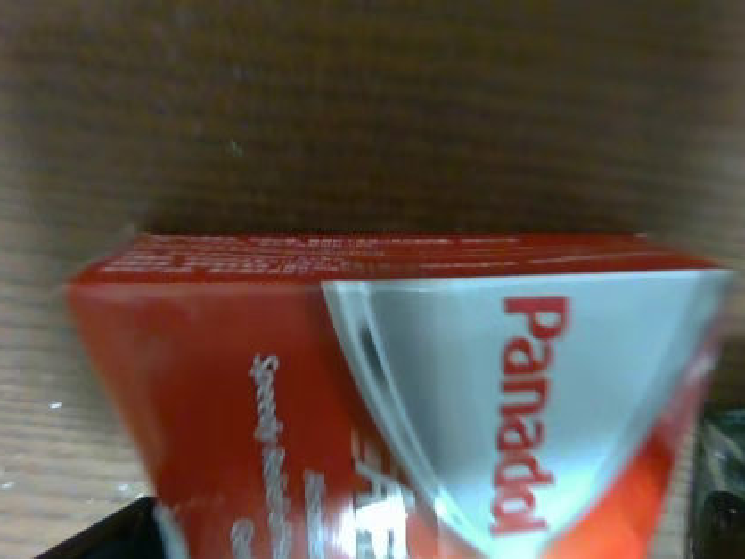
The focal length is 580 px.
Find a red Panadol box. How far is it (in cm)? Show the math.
Position in the image: (409, 399)
Edges: (134, 437), (678, 437)
Apparent size = 678 - 134 = 544 px
Actual size ≈ 7.4 cm
Depth = focal length * actual size / apparent size = 580 * 7.4 / 544 = 7.9 cm
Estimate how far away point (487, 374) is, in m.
0.075
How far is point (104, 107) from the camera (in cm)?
8.9
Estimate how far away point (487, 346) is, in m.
0.074
